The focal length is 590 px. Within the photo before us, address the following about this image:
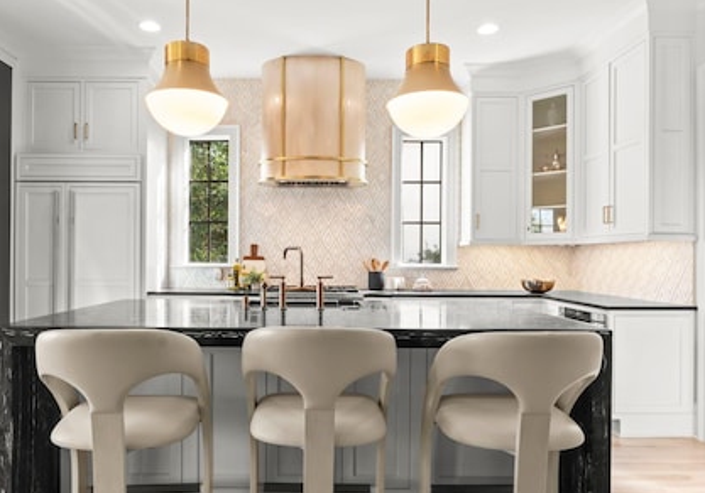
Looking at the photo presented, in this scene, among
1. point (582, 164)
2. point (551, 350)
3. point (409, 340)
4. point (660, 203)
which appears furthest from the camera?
point (582, 164)

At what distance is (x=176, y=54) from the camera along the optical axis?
254cm

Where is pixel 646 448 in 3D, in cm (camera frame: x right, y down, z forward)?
(178, 123, 366)

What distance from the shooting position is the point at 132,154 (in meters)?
4.70

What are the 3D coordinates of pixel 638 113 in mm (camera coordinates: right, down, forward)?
(1896, -881, 4070)

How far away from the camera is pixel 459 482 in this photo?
2.44 meters

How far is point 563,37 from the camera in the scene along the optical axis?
4.57 metres

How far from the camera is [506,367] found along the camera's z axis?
1.78 m

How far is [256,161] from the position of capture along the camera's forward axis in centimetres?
543

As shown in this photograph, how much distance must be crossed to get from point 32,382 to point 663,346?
3653 mm

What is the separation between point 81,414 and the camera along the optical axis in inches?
76.7

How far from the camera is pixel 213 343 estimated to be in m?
2.07

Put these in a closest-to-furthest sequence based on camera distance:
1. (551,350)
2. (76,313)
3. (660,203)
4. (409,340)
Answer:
1. (551,350)
2. (409,340)
3. (76,313)
4. (660,203)

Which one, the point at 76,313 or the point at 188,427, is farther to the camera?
the point at 76,313

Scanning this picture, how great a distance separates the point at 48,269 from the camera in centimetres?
458

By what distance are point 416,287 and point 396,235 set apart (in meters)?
0.53

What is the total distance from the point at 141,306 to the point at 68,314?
396 millimetres

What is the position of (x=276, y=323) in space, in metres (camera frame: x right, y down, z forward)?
(-0.29, 0.30, 2.24)

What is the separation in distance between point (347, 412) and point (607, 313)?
248 centimetres

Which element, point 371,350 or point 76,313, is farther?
point 76,313

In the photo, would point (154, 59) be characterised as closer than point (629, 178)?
No

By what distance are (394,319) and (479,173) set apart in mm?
3062

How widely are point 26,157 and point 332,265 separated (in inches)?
107
